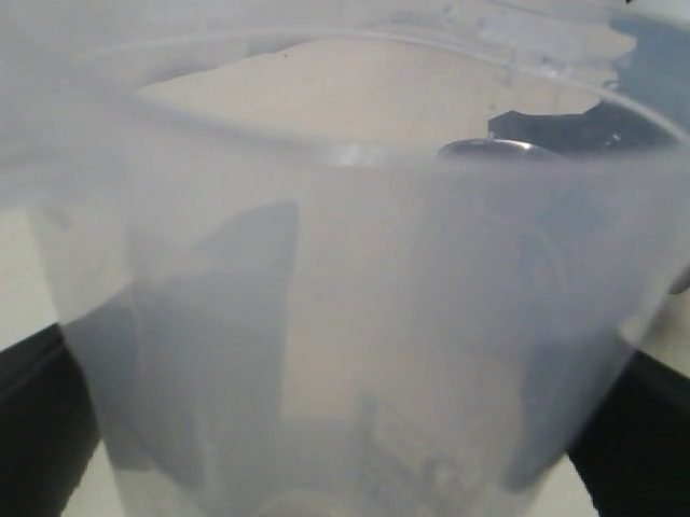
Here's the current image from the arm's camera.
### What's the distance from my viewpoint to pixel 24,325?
9.2 inches

